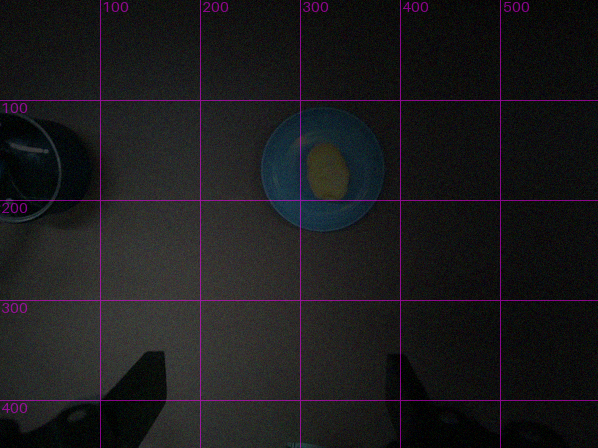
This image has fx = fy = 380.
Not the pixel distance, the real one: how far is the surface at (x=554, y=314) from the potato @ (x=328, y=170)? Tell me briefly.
Straight-line distance, the surface at (x=554, y=314) to the potato @ (x=328, y=170): 463 mm.
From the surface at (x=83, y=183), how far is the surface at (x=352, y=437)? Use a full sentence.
The direct distance between the surface at (x=83, y=183) and the surface at (x=352, y=437) works out to 656 mm.
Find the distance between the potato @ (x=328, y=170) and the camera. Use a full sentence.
Measured from the camera, the potato @ (x=328, y=170) is 567 mm away.
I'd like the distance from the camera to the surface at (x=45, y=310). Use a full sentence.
The distance between the lens and the surface at (x=45, y=310) is 692 mm.
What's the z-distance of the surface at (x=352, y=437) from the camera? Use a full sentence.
Measured from the camera, the surface at (x=352, y=437) is 691 mm away.
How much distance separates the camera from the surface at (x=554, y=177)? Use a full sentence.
By my estimate, the surface at (x=554, y=177) is 598 mm from the camera.
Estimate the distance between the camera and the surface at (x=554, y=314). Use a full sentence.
The camera sees the surface at (x=554, y=314) at a depth of 631 mm.
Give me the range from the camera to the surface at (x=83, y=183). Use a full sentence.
In camera coordinates, the surface at (x=83, y=183) has a depth of 630 mm.
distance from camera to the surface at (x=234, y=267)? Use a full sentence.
The camera is separated from the surface at (x=234, y=267) by 656 mm.
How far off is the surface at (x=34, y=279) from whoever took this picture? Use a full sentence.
Relative to the camera, the surface at (x=34, y=279) sits at a depth of 685 mm.
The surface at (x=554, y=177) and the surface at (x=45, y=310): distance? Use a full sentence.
The distance from the surface at (x=554, y=177) to the surface at (x=45, y=310) is 917 mm.
